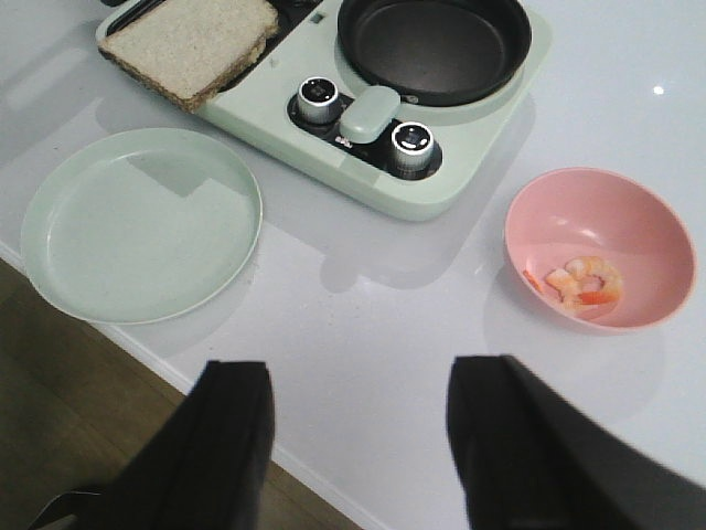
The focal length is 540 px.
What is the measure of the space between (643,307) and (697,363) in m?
0.064

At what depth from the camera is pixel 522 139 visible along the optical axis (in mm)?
510

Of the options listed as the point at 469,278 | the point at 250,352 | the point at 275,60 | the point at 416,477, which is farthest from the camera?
the point at 275,60

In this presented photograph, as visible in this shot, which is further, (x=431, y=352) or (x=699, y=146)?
(x=699, y=146)

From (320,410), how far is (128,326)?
15.6 centimetres

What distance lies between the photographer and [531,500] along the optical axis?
7.5 cm

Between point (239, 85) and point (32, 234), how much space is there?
20.1cm

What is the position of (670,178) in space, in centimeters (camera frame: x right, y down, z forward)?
(28.9, -6.7, 49.4)

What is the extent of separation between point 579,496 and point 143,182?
453 millimetres

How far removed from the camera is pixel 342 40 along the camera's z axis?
1.511 ft

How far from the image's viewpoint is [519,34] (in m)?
0.472

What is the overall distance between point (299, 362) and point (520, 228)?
198mm

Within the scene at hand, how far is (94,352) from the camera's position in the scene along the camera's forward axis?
1171mm

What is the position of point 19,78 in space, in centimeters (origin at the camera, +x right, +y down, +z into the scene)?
(-32.0, -16.8, 53.1)

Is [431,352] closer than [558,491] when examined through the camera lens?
No

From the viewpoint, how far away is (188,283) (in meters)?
0.419

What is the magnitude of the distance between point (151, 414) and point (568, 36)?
0.999 metres

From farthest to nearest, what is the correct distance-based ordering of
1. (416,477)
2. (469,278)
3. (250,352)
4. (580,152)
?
(580,152) > (469,278) > (250,352) > (416,477)

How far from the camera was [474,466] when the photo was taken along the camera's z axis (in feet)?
0.299

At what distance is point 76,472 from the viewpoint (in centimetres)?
105.7

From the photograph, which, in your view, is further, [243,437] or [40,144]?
[40,144]

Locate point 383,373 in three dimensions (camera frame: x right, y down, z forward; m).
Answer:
(0.025, 0.089, 0.398)

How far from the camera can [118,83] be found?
532mm
